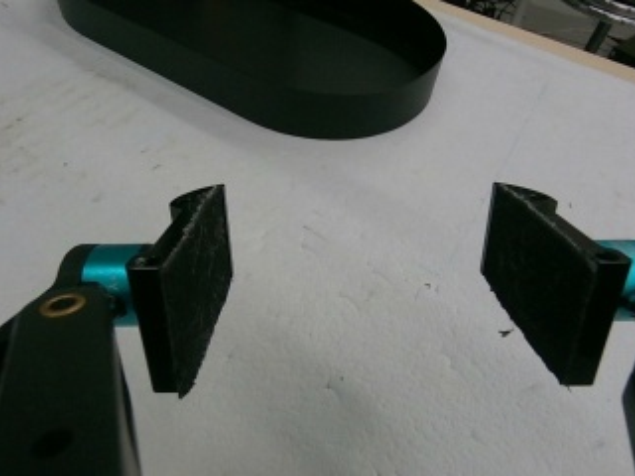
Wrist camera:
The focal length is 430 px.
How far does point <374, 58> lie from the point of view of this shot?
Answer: Approx. 306 millimeters
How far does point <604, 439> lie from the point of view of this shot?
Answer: Approx. 150 millimeters
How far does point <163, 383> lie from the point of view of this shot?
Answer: Approx. 79 millimeters
